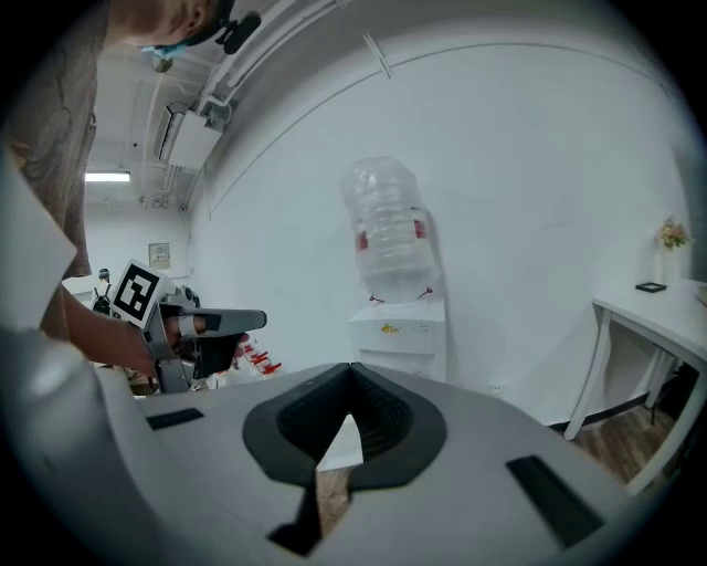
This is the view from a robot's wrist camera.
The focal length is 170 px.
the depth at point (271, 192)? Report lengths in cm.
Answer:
112 cm
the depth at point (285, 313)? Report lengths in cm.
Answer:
117 cm
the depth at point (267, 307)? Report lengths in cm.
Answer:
128 cm
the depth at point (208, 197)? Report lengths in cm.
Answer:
190 cm
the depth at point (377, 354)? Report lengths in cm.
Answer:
54 cm
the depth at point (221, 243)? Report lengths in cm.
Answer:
168 cm
